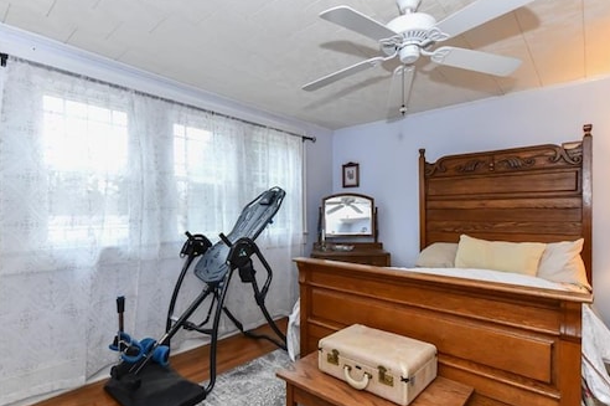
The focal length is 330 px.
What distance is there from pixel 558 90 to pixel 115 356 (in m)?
4.52

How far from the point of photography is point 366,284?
2.03 meters

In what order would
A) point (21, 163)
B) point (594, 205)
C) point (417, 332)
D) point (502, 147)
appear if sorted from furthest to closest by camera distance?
1. point (502, 147)
2. point (594, 205)
3. point (21, 163)
4. point (417, 332)

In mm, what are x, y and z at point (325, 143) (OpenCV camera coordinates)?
(301, -836, 4742)

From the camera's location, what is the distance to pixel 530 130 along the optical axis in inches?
128

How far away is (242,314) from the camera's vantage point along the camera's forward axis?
353cm

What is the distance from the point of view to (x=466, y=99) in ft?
11.5

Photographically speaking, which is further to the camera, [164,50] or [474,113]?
[474,113]

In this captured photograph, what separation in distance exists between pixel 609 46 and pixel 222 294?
3324 millimetres

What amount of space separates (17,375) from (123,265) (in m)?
0.91

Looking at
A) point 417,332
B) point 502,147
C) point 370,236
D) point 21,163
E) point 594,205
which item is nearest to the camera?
point 417,332

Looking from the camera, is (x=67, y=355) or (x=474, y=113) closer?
(x=67, y=355)

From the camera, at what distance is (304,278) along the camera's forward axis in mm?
2373

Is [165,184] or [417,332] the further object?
[165,184]

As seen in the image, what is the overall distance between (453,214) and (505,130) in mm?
995

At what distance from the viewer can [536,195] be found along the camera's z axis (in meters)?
3.01

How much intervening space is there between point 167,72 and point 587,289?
3.75 meters

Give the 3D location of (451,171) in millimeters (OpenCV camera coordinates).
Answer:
(1599, -329, 3550)

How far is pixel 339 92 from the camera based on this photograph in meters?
3.30

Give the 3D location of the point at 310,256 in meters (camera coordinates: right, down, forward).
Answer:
(0.08, 0.70, 4.25)

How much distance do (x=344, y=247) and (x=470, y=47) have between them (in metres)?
2.40

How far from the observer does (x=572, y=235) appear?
2.81m

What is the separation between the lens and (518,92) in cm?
329
